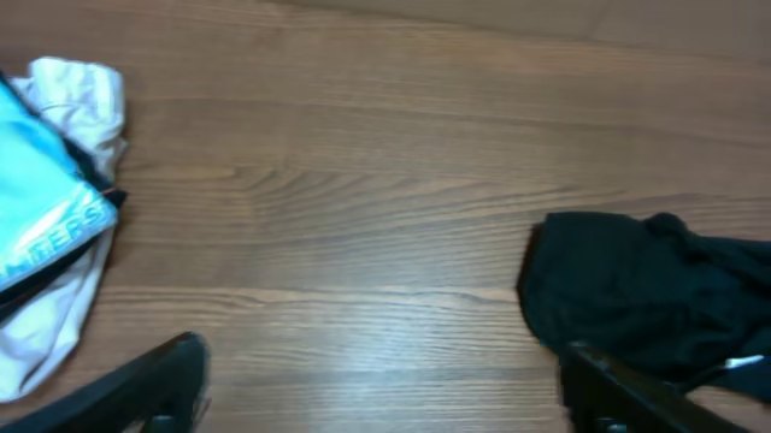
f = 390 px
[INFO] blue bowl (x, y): not in view
